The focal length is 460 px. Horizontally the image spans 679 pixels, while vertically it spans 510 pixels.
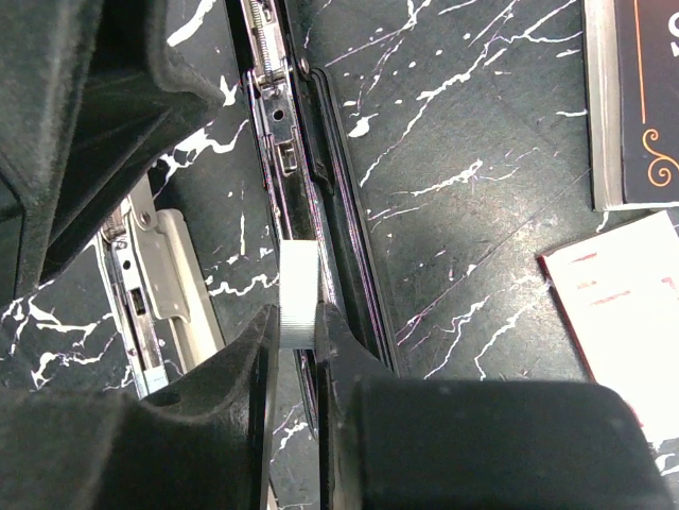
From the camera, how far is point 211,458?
0.172ft

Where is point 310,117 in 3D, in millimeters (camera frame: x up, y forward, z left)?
(51, 170, 11)

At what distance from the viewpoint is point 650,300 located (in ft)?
0.490

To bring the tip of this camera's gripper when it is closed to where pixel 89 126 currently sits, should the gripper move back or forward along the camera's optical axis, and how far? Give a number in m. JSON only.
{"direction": "back", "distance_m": 0.058}

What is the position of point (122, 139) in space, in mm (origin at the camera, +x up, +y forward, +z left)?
(26, 101, 49)

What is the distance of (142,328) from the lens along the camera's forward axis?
18.0cm

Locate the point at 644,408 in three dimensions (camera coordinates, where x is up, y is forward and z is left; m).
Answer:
(-0.049, 0.150, -0.098)

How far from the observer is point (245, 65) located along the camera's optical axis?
16.8cm

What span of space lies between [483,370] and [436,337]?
0.021 metres

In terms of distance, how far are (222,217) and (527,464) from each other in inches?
7.18

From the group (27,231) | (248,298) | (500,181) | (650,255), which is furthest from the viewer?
(248,298)

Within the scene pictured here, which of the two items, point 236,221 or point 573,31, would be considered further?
point 236,221

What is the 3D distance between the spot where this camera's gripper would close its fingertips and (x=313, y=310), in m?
0.005

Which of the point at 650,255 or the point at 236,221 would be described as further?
the point at 236,221

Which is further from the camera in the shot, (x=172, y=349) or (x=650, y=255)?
(x=172, y=349)

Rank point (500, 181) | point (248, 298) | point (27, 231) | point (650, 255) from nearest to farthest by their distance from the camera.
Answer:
point (27, 231) → point (650, 255) → point (500, 181) → point (248, 298)

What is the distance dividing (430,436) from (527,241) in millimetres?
151

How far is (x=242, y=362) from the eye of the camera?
9.3cm

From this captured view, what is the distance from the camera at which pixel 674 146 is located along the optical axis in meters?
0.139

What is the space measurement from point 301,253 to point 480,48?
0.334 ft

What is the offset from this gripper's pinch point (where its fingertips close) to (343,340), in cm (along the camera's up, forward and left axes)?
(-0.1, -4.0, -1.4)

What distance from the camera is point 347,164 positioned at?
0.592ft

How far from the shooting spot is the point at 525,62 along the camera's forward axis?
0.168 metres

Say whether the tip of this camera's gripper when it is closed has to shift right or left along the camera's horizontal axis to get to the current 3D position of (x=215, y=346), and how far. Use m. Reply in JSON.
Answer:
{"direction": "left", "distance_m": 0.040}

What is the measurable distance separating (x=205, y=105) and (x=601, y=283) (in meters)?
0.135

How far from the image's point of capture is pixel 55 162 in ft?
0.197

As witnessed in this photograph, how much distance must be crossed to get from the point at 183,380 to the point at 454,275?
11.7 centimetres
